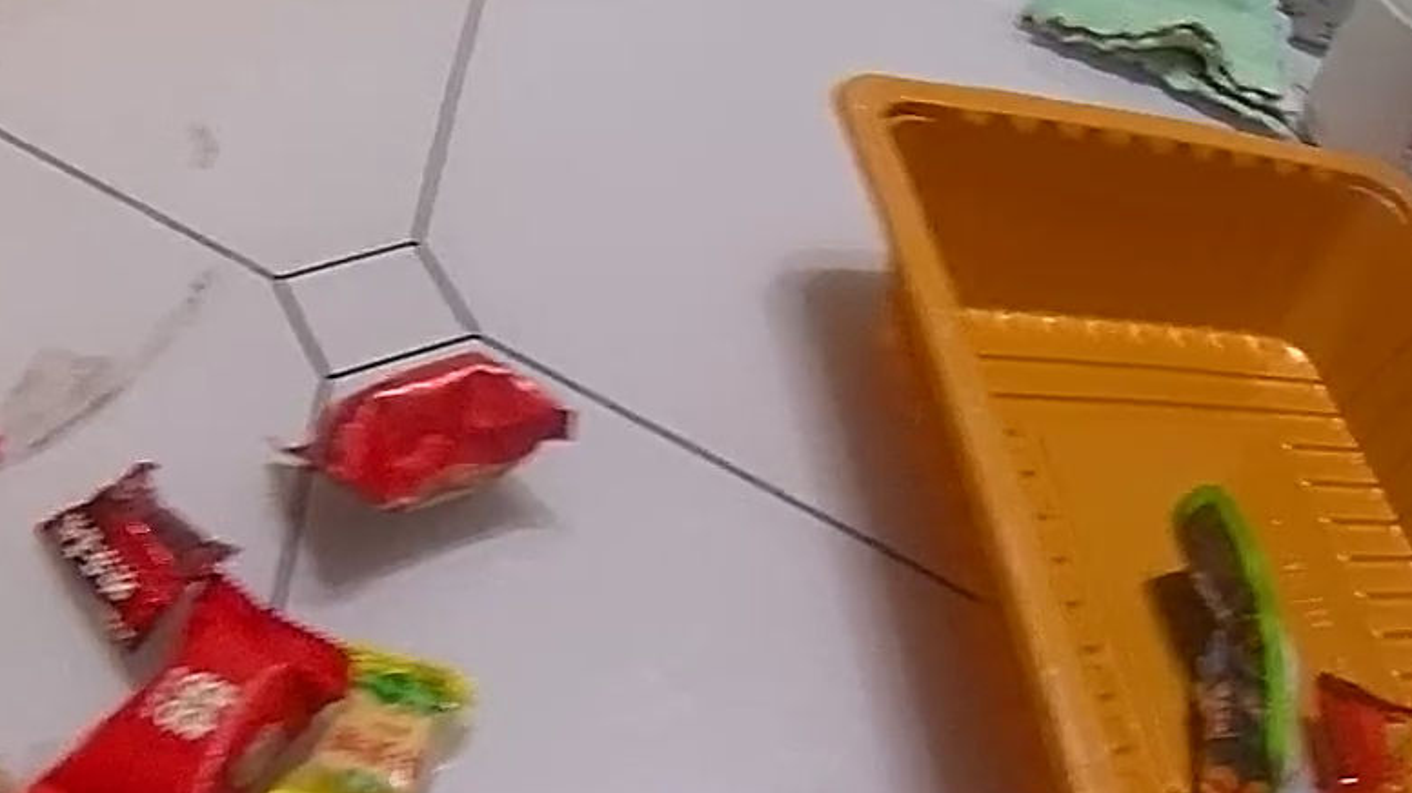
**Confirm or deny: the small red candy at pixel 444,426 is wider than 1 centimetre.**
yes

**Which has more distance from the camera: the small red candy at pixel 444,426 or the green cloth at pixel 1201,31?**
the green cloth

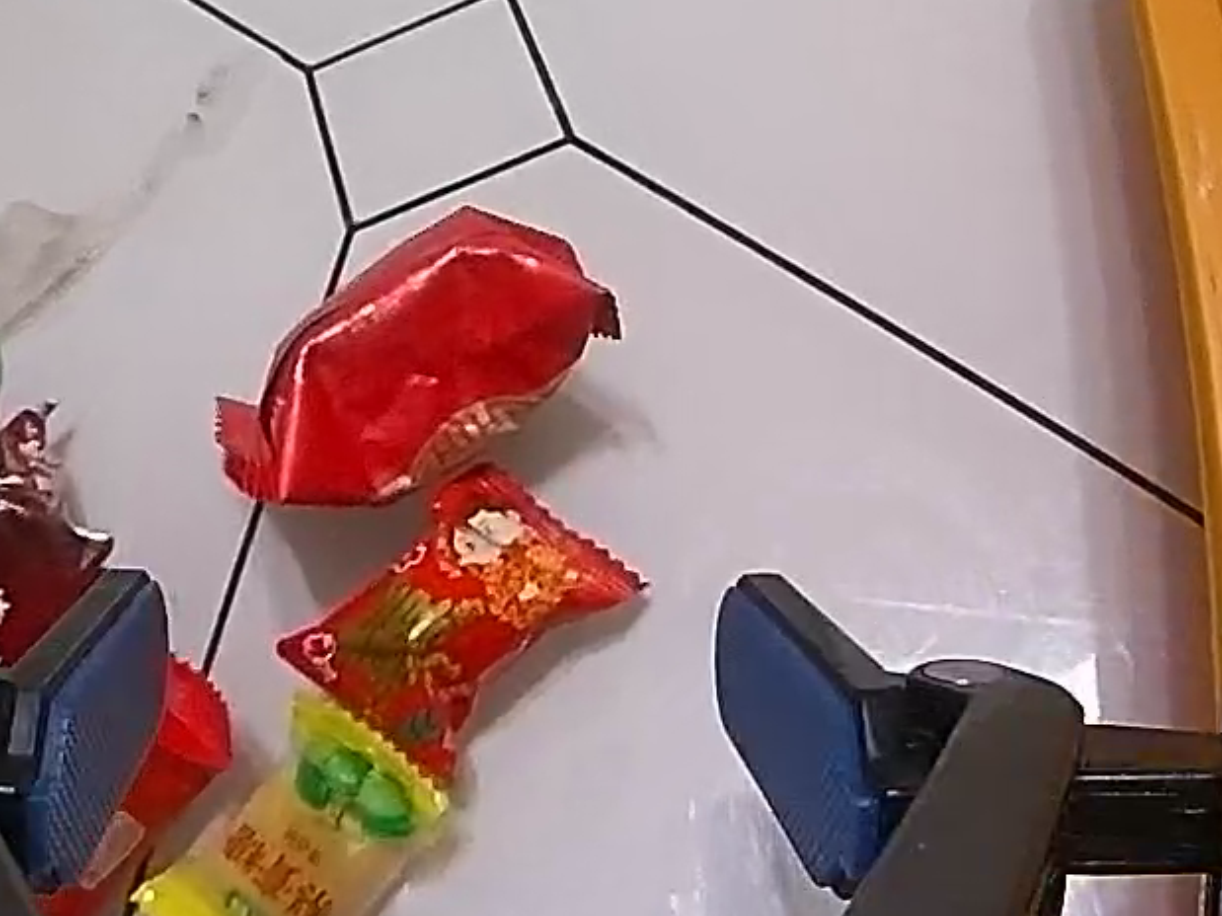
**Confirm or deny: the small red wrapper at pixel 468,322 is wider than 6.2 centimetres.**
no

